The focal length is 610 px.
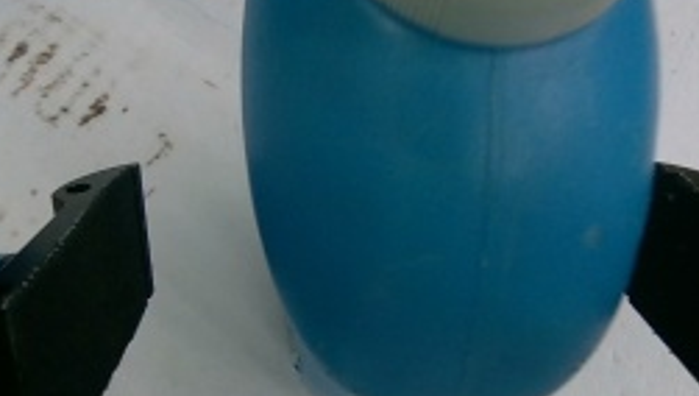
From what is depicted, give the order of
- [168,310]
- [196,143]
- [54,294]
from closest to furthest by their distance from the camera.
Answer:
[54,294]
[168,310]
[196,143]

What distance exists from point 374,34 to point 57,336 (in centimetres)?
5.4

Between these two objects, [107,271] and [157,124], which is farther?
[157,124]

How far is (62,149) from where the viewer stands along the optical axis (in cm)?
23.3

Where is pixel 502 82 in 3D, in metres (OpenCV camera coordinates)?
(0.018, -0.014, 0.073)

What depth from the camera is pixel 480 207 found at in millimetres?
81

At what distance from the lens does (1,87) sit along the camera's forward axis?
9.45 inches

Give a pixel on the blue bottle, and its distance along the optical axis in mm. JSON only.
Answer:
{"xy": [444, 230], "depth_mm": 97}

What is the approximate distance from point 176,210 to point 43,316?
0.533ft

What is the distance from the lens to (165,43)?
0.825ft

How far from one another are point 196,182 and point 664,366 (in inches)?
7.27

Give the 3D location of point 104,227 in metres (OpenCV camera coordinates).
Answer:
(-0.036, 0.004, 0.087)

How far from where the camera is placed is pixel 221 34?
254 millimetres

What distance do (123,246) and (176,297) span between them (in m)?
0.132

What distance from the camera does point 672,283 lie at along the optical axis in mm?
94

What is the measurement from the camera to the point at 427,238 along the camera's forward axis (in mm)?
98

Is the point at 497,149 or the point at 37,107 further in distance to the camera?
the point at 37,107

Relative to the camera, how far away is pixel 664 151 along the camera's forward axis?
252 millimetres
